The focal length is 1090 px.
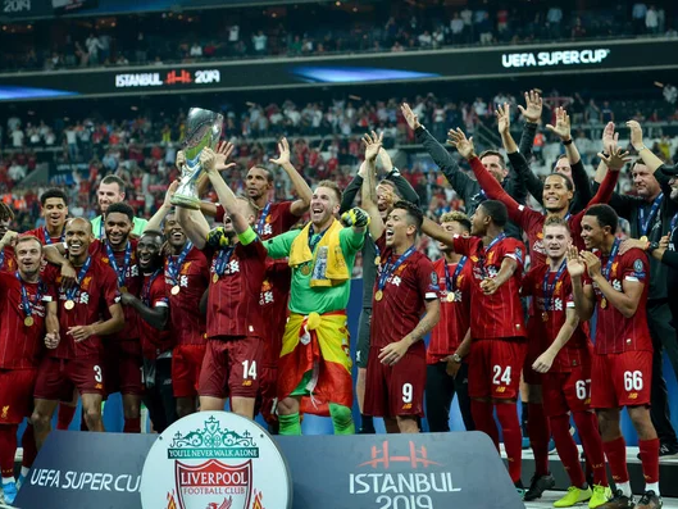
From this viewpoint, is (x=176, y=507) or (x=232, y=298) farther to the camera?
(x=232, y=298)

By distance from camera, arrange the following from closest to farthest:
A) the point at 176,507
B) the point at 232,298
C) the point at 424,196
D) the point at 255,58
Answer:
the point at 176,507
the point at 232,298
the point at 424,196
the point at 255,58

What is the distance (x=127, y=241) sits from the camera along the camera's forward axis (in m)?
8.45

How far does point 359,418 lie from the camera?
419 inches

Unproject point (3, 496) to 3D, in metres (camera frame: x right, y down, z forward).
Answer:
(-2.46, 1.78, 8.02)

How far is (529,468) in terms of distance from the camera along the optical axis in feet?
27.6

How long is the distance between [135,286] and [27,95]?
25.0 meters

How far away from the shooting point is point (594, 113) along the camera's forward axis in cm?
2675

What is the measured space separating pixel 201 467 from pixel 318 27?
27917mm

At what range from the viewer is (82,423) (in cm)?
875

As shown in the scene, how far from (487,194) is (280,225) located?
156 centimetres

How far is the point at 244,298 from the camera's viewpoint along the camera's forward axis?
731 cm

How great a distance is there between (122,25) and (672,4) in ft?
54.3

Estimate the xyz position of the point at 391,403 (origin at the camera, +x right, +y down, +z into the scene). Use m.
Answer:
(0.34, 0.96, 7.09)

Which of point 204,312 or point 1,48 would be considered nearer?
point 204,312

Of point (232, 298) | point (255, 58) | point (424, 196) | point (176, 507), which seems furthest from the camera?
point (255, 58)

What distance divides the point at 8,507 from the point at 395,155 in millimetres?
20967

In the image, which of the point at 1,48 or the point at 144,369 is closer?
the point at 144,369

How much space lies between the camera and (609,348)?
6.94 metres

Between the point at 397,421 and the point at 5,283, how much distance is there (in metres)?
3.15

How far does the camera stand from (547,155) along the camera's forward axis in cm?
2490

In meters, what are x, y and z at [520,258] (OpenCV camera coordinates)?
(1.25, 0.03, 7.48)

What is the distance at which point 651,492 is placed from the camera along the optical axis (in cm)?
674
